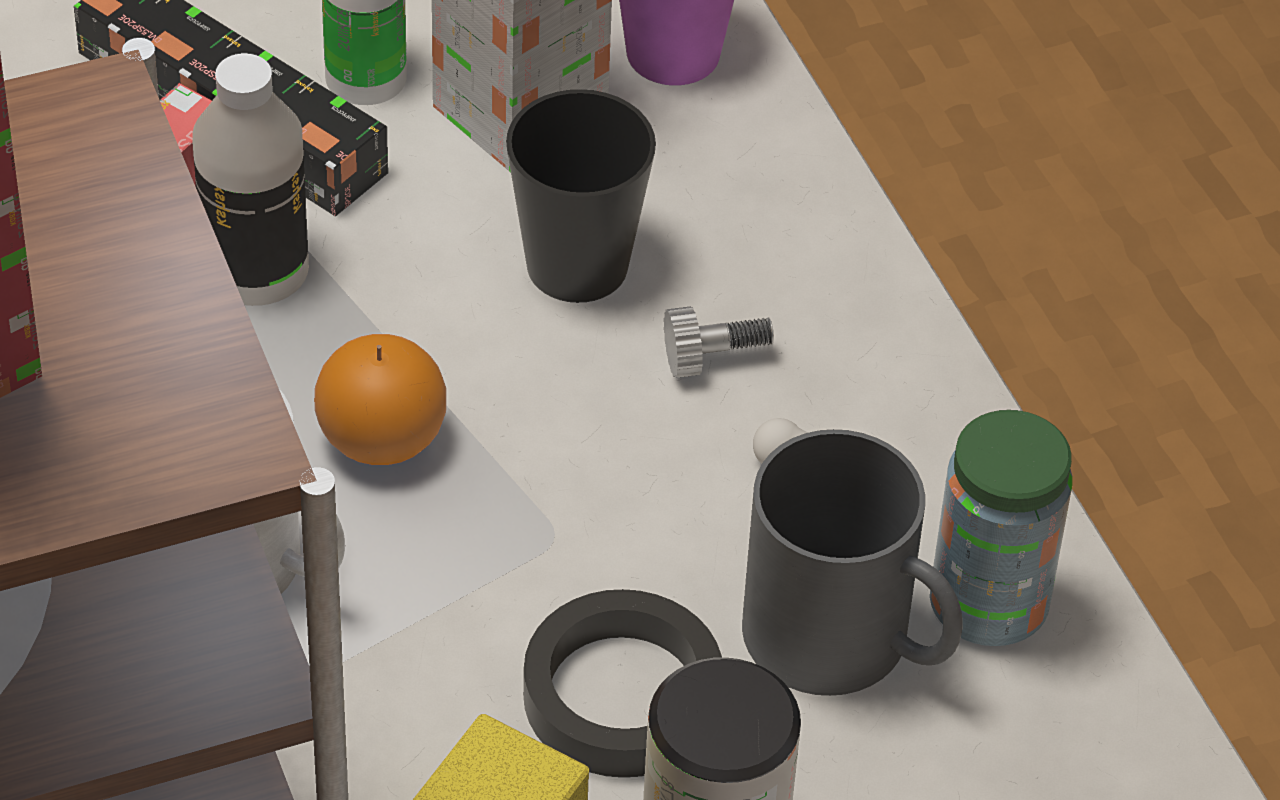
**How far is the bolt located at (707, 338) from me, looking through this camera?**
7.0 feet

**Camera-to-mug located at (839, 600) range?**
6.4 feet

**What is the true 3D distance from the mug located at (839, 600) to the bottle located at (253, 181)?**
1.3 feet

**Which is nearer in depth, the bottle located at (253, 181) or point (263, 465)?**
point (263, 465)

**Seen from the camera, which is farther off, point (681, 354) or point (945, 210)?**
point (945, 210)

